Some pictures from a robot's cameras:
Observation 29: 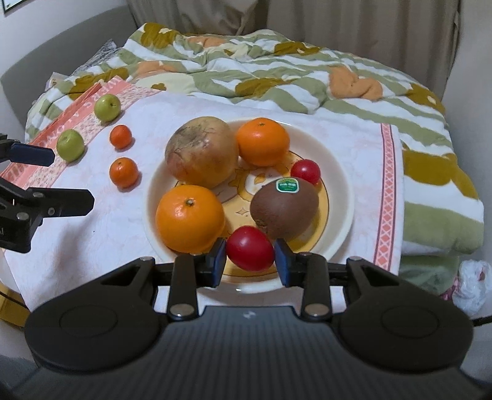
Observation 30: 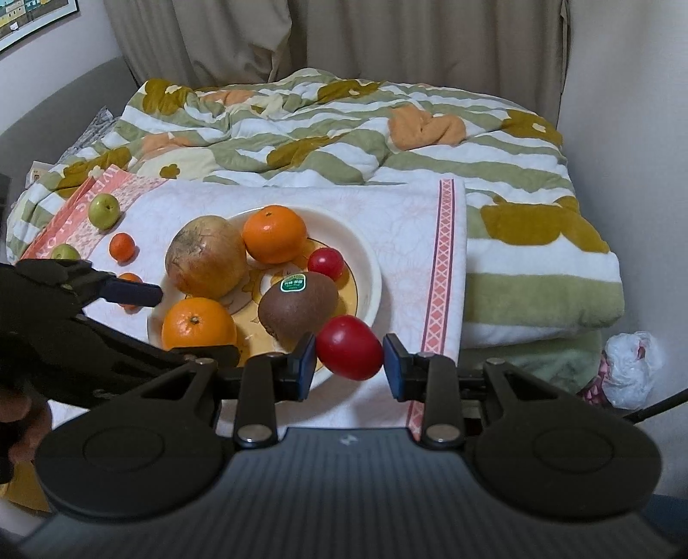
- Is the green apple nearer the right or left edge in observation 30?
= left
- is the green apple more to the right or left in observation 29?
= left
